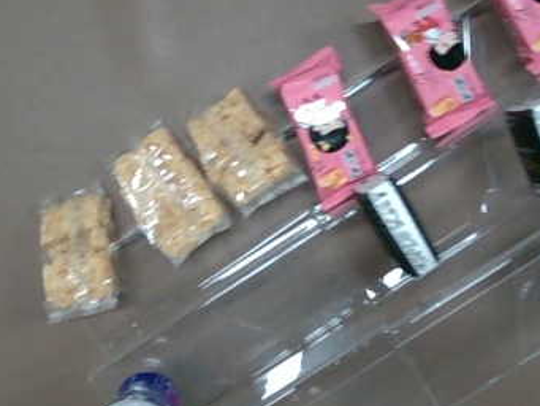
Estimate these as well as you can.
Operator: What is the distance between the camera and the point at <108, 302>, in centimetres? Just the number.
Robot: 52.5
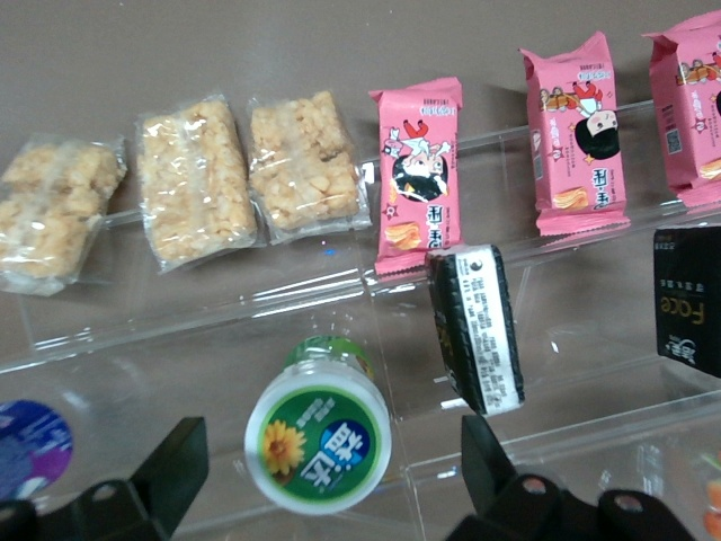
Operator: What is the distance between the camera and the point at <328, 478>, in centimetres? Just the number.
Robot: 16.1
